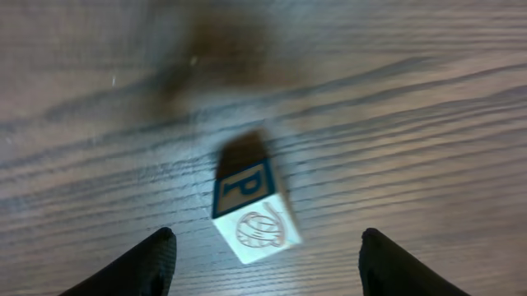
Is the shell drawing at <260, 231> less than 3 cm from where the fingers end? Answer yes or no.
yes
